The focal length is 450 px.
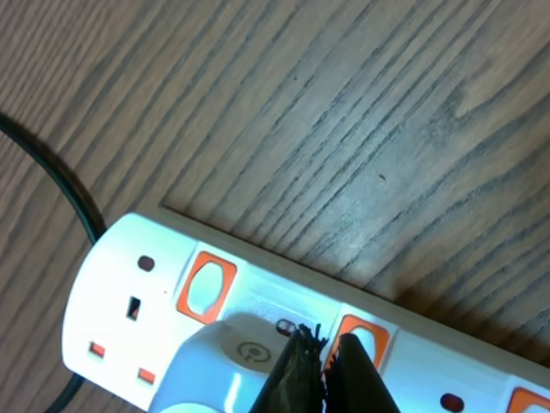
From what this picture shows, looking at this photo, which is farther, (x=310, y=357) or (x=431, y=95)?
(x=431, y=95)

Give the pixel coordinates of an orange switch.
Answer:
[364, 340]

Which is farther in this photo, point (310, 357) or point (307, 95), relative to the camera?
point (307, 95)

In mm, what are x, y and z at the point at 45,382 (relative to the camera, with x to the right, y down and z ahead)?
(-107, 83, 228)

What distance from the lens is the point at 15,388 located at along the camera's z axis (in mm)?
235

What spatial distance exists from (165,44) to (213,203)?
0.069m

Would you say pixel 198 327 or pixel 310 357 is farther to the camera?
pixel 198 327

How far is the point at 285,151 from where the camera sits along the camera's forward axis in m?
0.169

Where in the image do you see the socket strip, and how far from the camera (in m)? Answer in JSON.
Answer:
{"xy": [243, 290], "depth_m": 0.154}

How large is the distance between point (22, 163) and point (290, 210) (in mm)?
133

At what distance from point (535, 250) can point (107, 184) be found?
0.173m

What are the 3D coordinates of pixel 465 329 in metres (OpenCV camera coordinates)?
(0.067, 0.043, 0.149)

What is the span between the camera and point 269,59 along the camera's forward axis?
171mm

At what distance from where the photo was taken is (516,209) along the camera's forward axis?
140 mm

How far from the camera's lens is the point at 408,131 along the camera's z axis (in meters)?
0.152

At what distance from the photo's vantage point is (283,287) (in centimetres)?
15.0

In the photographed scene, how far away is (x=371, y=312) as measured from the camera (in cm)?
14.4

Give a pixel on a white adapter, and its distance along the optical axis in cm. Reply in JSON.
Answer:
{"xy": [222, 373], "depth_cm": 12.2}

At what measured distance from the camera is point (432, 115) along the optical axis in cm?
14.9

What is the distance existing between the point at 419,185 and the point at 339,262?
0.041m
